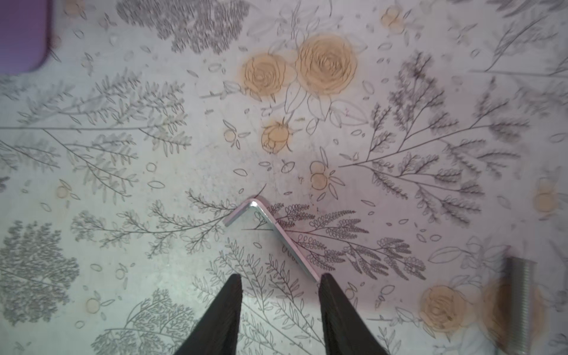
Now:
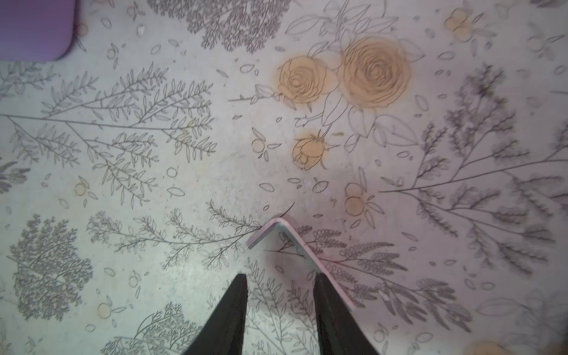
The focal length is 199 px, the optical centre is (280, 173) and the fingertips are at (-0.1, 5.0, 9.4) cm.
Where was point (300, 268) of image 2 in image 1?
[276, 242]
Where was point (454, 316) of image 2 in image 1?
[411, 267]
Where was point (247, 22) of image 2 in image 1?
[212, 27]
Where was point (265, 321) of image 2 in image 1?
[248, 294]
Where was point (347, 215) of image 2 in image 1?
[313, 190]
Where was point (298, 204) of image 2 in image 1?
[269, 185]
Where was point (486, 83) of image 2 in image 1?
[418, 67]
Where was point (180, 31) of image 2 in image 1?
[151, 38]
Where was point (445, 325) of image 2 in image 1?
[404, 276]
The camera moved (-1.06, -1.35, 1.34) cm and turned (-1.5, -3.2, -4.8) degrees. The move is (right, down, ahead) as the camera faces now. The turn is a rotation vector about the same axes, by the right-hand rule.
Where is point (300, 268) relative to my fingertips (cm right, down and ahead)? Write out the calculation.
Same point in image 1: (276, 242)
Lens distortion: small
With the camera's turn undone = (276, 242) rotated by (1.5, 3.2, 4.8) degrees = (282, 236)
Disparity in y = 236 - 268 = -32 px
Pixels from centre = 236 - 173 = 63 px
Depth = (focal length × move down - pixels from centre × move ahead) / disparity = (199 × (-1.35) - 63 × 1.34) / (-32) = (-268.65 - 84.42) / (-32) = -353.07 / (-32) = 11.0 cm
Right of the camera ≈ 1.1 cm
Down from the camera ≈ 4.9 cm
Offset = (right, down, depth) - fingertips = (1.1, 4.9, 11.0) - (-0.1, 5.0, 9.4) = (1.2, -0.1, 1.6) cm
Would closing now pinch that exact spot? maybe
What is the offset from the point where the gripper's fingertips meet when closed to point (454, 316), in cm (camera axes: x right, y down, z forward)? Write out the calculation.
Same point in image 1: (411, 267)
Lens distortion: small
With the camera's turn undone = (411, 267) rotated by (1.5, 3.2, 4.8) degrees = (417, 275)
Disparity in y = 275 - 316 = -41 px
Pixels from centre = 275 - 173 = 102 px
Depth = (focal length × move down - pixels from centre × move ahead) / disparity = (199 × (-1.35) - 102 × 1.34) / (-41) = (-268.65 - 136.68) / (-41) = -405.33 / (-41) = 9.9 cm
Right of the camera ≈ 8.7 cm
Down from the camera ≈ 6.7 cm
Offset = (right, down, depth) - fingertips = (8.7, 6.7, 9.9) - (-0.1, 5.0, 9.4) = (8.8, 1.7, 0.5) cm
Would closing now pinch that exact spot? no
